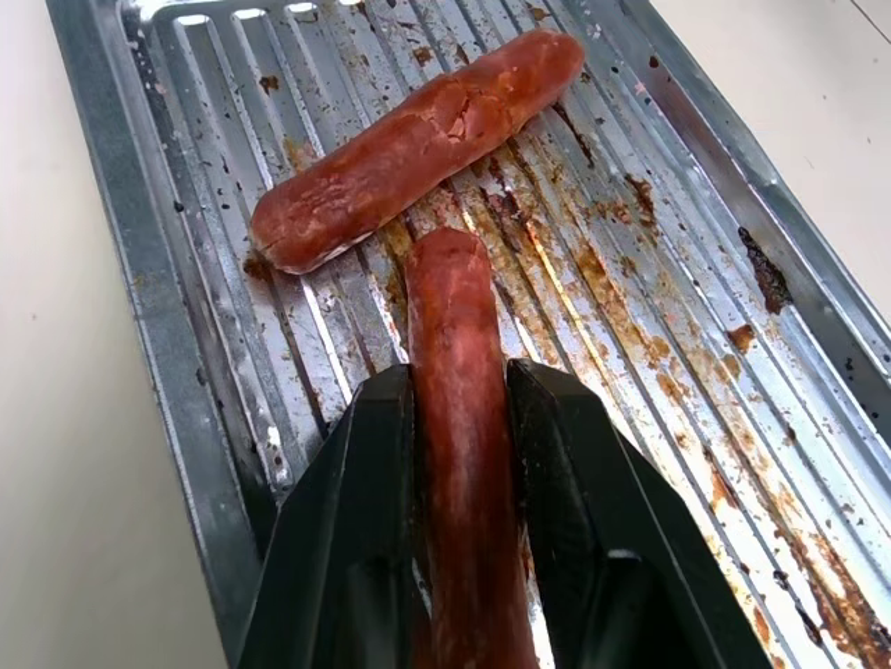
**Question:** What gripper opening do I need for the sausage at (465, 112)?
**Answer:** About 0.017 meters

